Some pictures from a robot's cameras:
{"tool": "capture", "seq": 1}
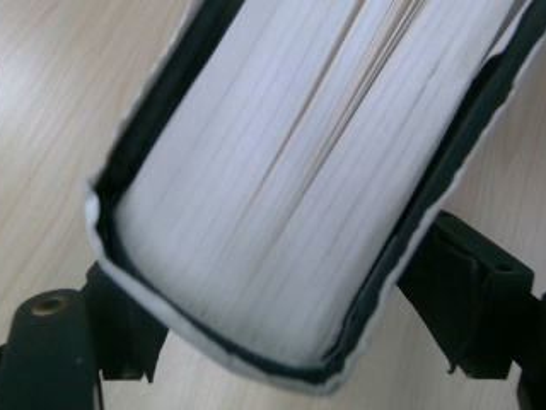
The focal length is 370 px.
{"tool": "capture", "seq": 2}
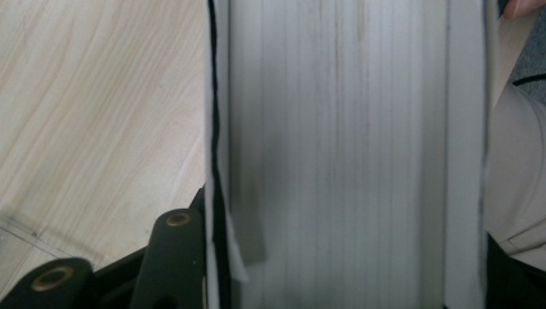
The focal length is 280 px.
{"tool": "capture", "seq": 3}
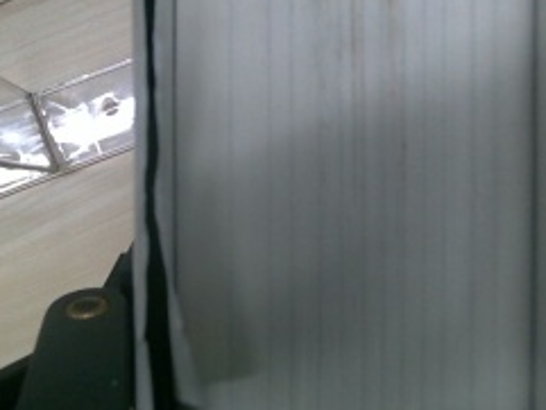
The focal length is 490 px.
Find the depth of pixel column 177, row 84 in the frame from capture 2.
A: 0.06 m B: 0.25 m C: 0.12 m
B: 0.25 m
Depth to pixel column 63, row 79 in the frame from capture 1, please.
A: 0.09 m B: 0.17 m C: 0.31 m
C: 0.31 m
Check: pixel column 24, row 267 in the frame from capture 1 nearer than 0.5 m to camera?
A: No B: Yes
B: Yes
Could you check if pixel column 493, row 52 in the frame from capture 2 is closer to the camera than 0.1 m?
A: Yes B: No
B: No
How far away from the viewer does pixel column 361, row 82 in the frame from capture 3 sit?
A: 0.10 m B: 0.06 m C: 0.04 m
B: 0.06 m
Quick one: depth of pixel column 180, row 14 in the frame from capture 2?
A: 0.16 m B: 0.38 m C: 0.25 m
C: 0.25 m
